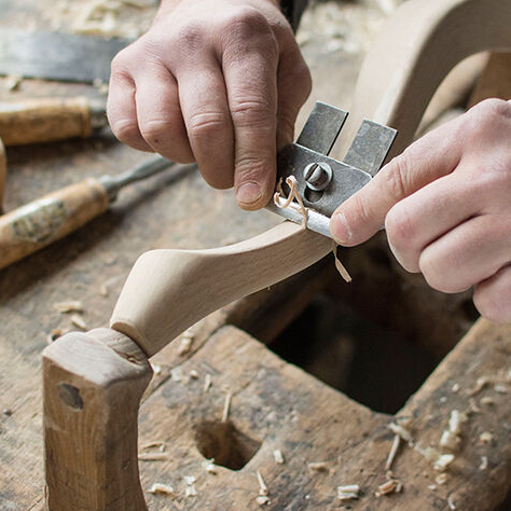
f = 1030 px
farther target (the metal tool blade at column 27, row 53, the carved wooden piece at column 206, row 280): the metal tool blade
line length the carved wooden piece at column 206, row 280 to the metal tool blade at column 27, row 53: 0.37 m
